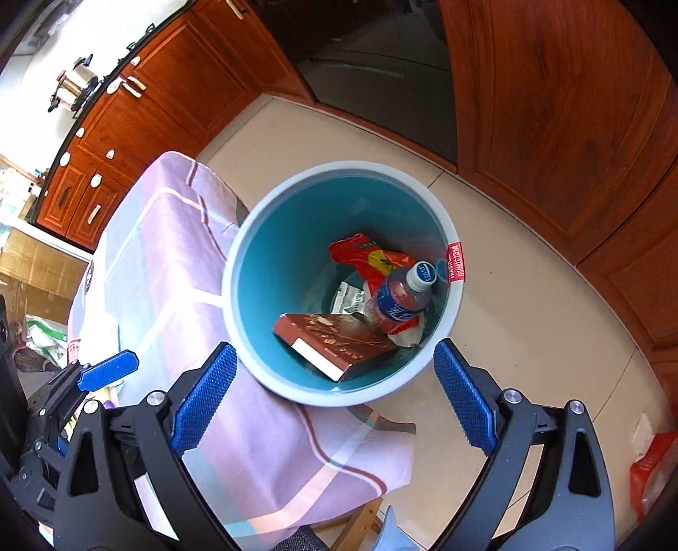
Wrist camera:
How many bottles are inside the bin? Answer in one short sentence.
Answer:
There is one bottle inside the bin.
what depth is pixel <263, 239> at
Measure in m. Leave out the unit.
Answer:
0.294
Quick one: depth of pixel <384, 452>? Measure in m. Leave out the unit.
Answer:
0.261
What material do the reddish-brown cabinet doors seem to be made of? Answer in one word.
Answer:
Wood
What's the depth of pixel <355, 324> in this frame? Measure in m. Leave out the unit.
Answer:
0.388
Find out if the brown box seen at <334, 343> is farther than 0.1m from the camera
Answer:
Yes.
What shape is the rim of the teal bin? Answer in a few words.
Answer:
Round, like a circle
